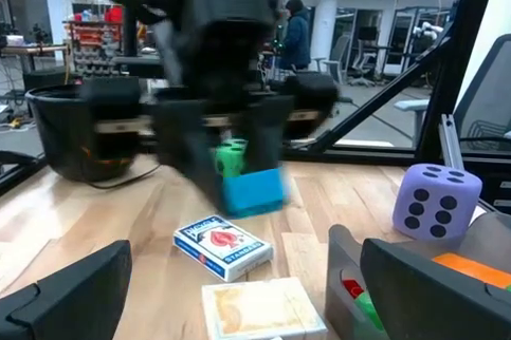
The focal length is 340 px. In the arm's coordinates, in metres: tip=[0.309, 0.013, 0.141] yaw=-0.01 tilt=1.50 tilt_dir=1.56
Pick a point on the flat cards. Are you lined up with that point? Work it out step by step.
Flat cards: at (224, 243)
Spot straight below the gripper: below the picture
Gap right in the picture ≈ 0.000 m
Gap up in the picture ≈ 0.232 m
Picture right, in the arm's axes = (cos(yaw), sin(yaw)) = (cos(-0.01), sin(-0.01)) = (1.000, -0.010)
Picture up, in the arm's axes = (-sin(yaw), cos(yaw)) = (0.010, 1.000)
Move = gap right × picture right + gap up × picture up = 0.000 × (1.000, -0.010) + 0.232 × (0.010, 1.000) = (0.002, 0.232) m
Target = tip + move = (0.309, 0.013) + (0.002, 0.232) = (0.311, 0.245) m
Distance to move = √(0.002² + 0.232²) = 0.232 m
Lined up (within 0.02 m)? 0.232 ≥ 0.02, so no
